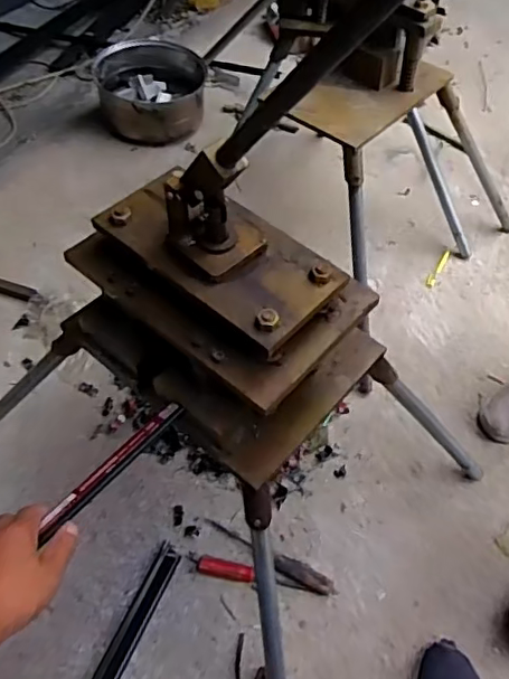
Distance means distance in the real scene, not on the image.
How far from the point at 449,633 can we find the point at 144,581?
0.46m

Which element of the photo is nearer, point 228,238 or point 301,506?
point 228,238

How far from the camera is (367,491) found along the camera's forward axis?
1066 mm

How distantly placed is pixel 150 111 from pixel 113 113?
8.9 centimetres

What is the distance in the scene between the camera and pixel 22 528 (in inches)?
24.16

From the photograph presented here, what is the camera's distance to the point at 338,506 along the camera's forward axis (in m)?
1.05

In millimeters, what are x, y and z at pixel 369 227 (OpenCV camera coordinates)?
(270, -262, 1431)

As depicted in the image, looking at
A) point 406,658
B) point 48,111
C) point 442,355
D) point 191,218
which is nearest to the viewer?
point 191,218

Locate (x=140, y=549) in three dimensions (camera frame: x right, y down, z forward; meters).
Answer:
(-0.182, 0.338, 1.036)

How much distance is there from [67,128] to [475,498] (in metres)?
1.39

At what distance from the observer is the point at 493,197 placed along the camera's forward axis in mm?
1359

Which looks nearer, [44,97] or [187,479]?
[187,479]

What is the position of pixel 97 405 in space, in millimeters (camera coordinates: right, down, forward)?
(-285, 120, 1174)

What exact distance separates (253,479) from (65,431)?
525mm

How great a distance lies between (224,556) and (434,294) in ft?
2.30

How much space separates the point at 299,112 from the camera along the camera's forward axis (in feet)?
3.48

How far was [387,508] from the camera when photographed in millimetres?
1047

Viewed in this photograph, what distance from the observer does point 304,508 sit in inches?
41.31

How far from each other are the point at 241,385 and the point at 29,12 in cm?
207.6

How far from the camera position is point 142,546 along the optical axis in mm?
1040

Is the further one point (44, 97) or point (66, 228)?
point (44, 97)

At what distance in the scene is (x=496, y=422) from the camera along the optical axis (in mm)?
1102

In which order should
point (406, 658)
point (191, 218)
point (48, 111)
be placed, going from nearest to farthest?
point (191, 218) → point (406, 658) → point (48, 111)
